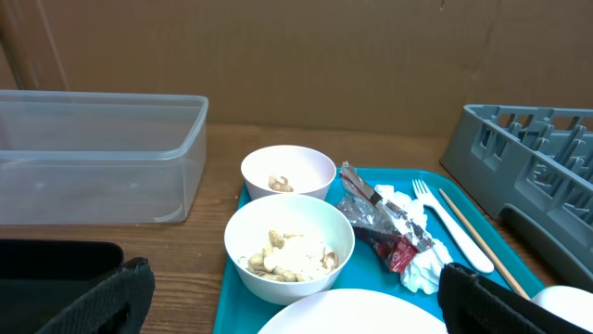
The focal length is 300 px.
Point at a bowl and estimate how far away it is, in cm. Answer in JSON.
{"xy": [287, 212], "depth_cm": 32.7}
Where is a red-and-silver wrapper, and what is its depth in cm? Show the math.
Position in the image: (398, 239)
Edge pixels: (342, 183), (412, 256)
Apparent size = √((412 − 342)² + (256 − 183)²) = 101 px
Actual size ≈ 10.3 cm
Distance = focal length × actual size / apparent size = 300 × 10.3 / 101 = 30.6 cm
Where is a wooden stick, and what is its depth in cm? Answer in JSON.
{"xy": [507, 276], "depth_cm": 30.2}
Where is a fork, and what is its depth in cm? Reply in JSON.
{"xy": [473, 251], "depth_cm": 32.6}
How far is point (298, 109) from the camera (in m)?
0.597
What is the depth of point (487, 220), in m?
0.388
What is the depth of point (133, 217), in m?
0.337
